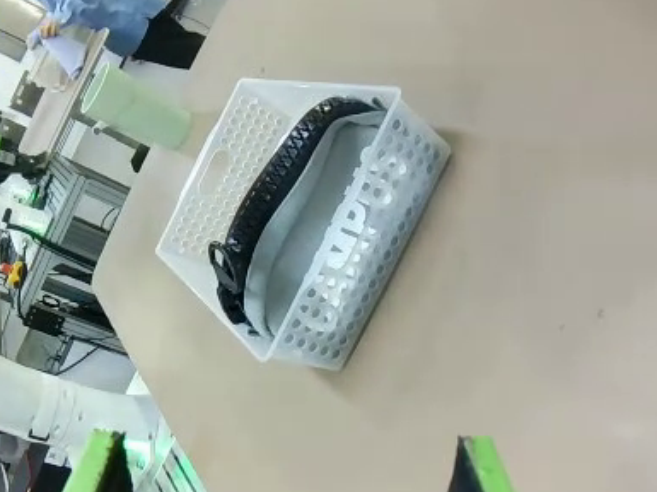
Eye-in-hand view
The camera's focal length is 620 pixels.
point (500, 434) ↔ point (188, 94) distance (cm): 82.5
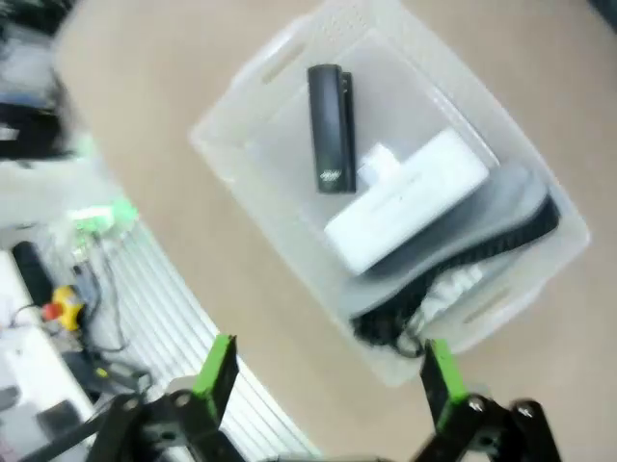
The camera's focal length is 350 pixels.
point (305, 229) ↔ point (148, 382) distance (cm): 55.1
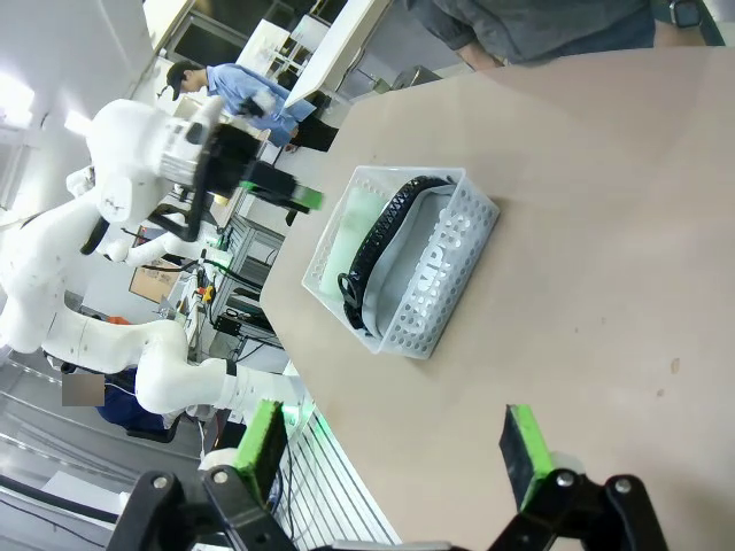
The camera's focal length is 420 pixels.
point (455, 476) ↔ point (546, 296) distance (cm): 19.2
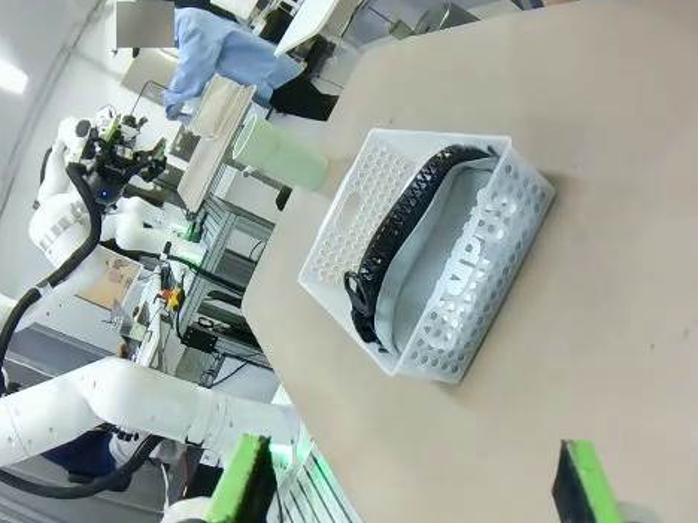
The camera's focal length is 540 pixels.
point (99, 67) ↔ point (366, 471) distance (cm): 539.6
